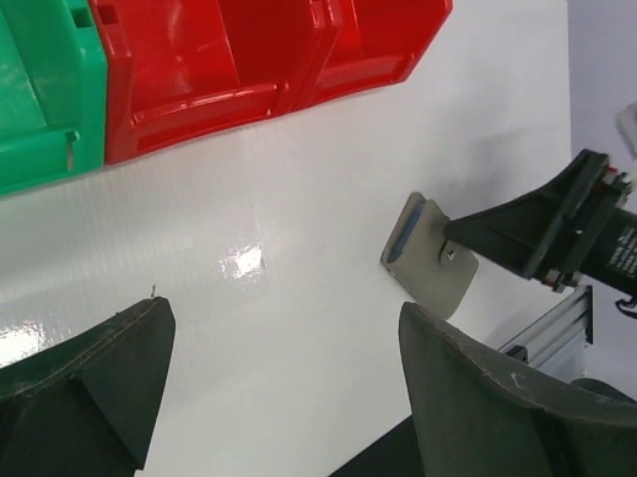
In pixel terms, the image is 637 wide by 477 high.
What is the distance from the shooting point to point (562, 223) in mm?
343

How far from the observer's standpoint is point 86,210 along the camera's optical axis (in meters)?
0.252

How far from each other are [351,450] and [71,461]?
0.361 meters

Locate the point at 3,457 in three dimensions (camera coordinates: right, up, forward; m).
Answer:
(-0.044, -0.030, 0.063)

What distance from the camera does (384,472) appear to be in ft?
1.433

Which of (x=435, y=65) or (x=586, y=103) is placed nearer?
(x=435, y=65)

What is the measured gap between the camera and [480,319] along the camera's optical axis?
1.746 feet

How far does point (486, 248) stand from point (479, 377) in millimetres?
314

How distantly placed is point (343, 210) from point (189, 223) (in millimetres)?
130

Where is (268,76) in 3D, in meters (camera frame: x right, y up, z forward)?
(-0.030, 0.095, 0.285)

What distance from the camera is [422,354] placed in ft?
0.383

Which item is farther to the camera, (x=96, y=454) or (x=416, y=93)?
(x=416, y=93)

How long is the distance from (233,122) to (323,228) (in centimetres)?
12.1

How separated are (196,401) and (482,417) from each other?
0.853 ft

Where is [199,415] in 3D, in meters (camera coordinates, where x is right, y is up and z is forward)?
(-0.078, -0.115, 0.305)

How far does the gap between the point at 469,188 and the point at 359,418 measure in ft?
0.823

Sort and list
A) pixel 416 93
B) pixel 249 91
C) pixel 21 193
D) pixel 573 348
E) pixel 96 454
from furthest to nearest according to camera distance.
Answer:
pixel 573 348 > pixel 416 93 > pixel 249 91 > pixel 21 193 > pixel 96 454

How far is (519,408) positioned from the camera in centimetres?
6.7

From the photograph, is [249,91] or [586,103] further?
[586,103]

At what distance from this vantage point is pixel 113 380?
100 millimetres

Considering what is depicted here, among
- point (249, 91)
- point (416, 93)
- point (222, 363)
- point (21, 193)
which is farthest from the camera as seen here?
point (416, 93)

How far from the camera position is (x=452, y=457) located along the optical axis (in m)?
0.094

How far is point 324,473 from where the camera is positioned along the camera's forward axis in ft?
1.269
